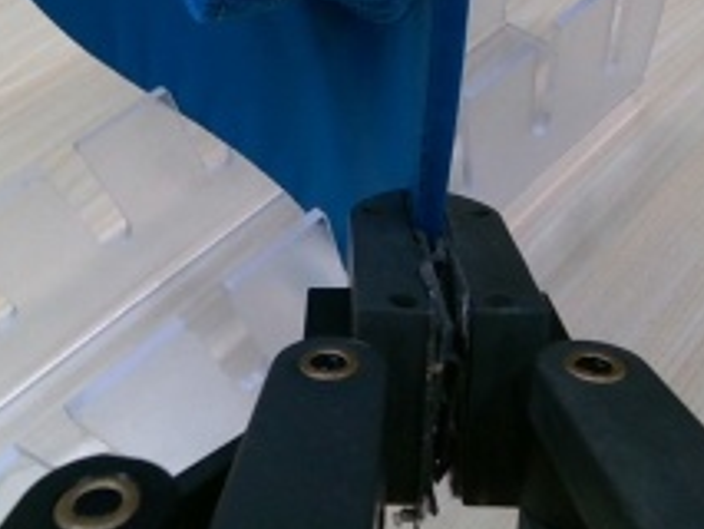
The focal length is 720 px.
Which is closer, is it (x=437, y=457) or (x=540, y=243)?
(x=437, y=457)

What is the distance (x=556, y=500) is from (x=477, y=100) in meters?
0.136

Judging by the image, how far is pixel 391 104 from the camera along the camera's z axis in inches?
4.77

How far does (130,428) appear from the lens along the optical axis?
16.0cm

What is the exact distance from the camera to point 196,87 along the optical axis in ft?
0.625

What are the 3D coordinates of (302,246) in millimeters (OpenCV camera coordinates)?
(-11, -4, 162)

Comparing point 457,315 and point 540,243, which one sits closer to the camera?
point 457,315

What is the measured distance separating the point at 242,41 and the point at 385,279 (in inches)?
3.96

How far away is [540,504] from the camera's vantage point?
79 millimetres

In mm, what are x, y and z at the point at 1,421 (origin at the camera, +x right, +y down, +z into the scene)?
(-106, 47, 221)

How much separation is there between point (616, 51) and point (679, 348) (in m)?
0.098

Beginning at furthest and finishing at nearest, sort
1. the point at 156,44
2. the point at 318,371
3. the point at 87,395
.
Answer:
the point at 156,44 → the point at 87,395 → the point at 318,371

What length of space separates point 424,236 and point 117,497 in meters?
0.057

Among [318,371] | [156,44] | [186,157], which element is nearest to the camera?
[318,371]

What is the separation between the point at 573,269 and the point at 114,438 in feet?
0.485

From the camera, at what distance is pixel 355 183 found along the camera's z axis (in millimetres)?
161

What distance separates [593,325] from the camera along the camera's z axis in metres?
0.219

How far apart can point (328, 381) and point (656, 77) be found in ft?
0.839

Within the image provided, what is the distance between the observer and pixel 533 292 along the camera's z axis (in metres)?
0.084

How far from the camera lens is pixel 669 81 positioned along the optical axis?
0.277m

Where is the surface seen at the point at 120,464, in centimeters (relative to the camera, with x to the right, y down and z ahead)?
(-2.0, 1.7, 6.4)

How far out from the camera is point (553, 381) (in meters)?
0.072

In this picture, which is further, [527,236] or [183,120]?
[527,236]
